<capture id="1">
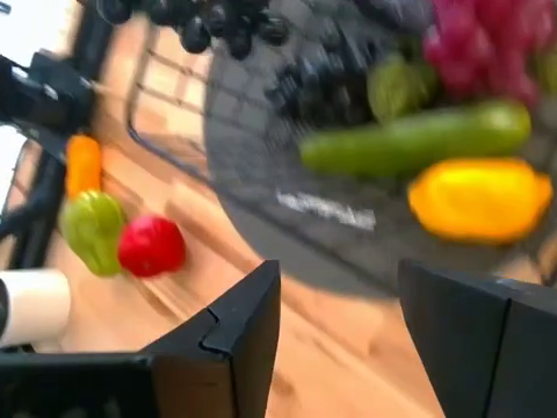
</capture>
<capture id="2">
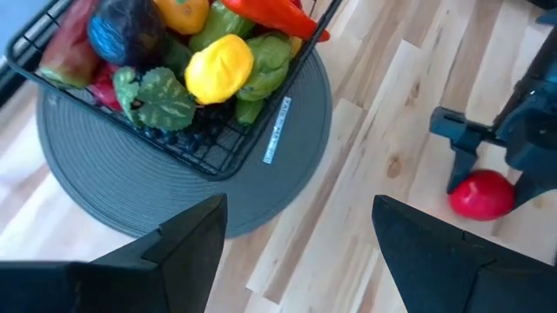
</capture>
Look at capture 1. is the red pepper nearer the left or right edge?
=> left
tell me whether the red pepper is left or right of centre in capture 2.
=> left
